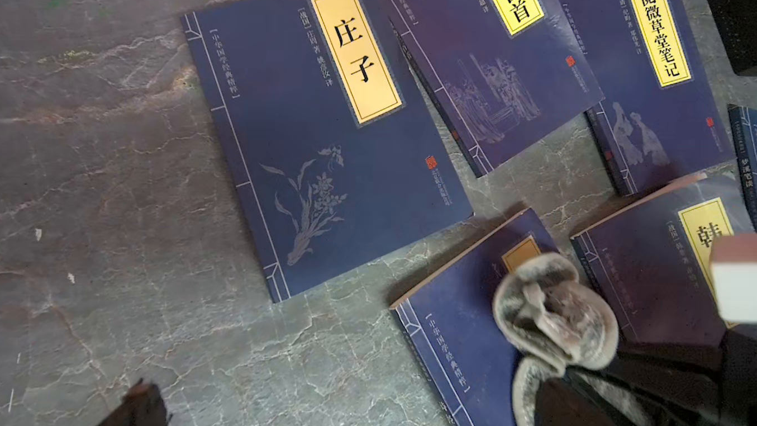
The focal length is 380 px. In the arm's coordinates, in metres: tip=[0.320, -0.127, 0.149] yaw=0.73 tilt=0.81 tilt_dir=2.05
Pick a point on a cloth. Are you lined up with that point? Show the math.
Cloth: pixel (554, 312)
Spot straight below the gripper: (291, 350)
Gap right in the picture ~ 0.153 m
Gap up in the picture ~ 0.019 m
Picture right, in the arm's axes = (cos(yaw), sin(yaw)) = (cos(0.73), sin(0.73)) = (0.745, 0.667)
Picture up, in the arm's axes = (-sin(yaw), cos(yaw)) = (-0.667, 0.745)
Move = gap right * picture right + gap up * picture up = 0.153 * (0.745, 0.667) + 0.019 * (-0.667, 0.745) = (0.101, 0.116) m
Target = tip + move = (0.320, -0.127) + (0.101, 0.116) = (0.421, -0.011) m
Length of the move = sqrt(0.101**2 + 0.116**2) = 0.154 m
Lined up (within 0.02 m)? 0.154 >= 0.02, so no
